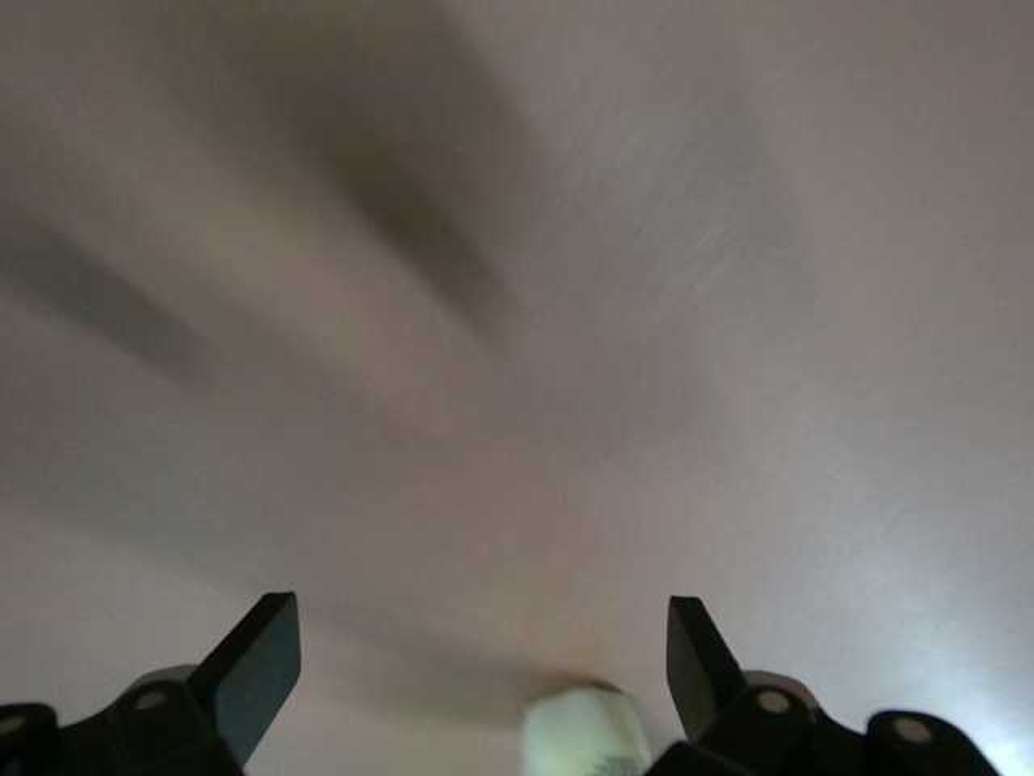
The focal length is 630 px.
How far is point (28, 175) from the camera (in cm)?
14.1
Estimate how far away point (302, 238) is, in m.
0.161
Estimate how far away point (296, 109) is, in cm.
14.1
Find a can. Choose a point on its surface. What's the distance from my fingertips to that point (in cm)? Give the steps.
Where the fingertips would meet: pixel (482, 631), depth ≈ 16.4 cm
Can: pixel (585, 733), depth ≈ 34.3 cm
Ahead = object depth - fingertip depth = 34.3 - 16.4 = 17.9 cm
Right of the fingertips ≈ 4.5 cm
Down from the fingertips ≈ 12.4 cm
Total distance = √(ahead² + right² + down²) = √(17.9² + 4.5² + 12.4²) = 22.2 cm
